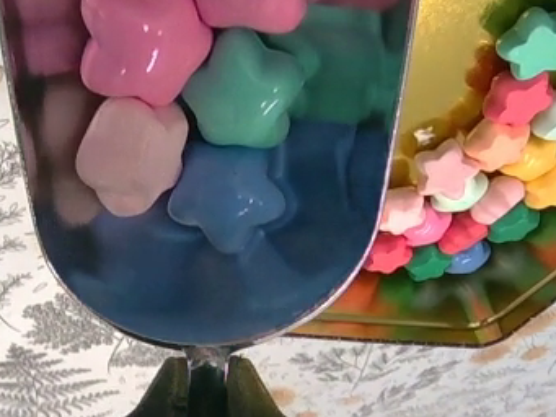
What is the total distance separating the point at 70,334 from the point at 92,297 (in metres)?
0.238

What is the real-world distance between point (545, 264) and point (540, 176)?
0.145 feet

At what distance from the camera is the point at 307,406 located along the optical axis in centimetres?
47.0

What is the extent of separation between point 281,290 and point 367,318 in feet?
0.612

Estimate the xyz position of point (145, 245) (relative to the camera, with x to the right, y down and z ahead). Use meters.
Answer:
(-0.024, 0.007, 0.115)

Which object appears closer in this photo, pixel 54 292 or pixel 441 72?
pixel 441 72

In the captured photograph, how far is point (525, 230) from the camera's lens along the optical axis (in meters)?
0.299

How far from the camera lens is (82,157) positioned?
107 millimetres

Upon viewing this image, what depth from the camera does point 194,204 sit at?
4.50 inches

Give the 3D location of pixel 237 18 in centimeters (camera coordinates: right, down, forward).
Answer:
(-0.6, -2.9, 10.2)

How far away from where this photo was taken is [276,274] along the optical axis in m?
0.118

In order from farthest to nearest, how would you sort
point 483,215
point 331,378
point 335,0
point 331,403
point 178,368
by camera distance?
point 331,403 → point 331,378 → point 483,215 → point 178,368 → point 335,0

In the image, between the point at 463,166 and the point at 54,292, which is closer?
the point at 463,166

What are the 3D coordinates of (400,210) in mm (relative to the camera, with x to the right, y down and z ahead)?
(50, 2, 270)

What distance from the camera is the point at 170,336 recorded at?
0.113 metres

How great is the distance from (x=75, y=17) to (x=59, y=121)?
0.054ft

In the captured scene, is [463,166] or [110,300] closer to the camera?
[110,300]

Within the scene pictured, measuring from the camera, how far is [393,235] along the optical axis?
29.0 cm

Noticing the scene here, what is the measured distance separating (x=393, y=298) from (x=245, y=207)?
208mm

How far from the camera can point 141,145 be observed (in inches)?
4.22

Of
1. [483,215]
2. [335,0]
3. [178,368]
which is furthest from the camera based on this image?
[483,215]

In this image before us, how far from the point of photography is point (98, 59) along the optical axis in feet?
0.333

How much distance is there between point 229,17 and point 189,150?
24mm
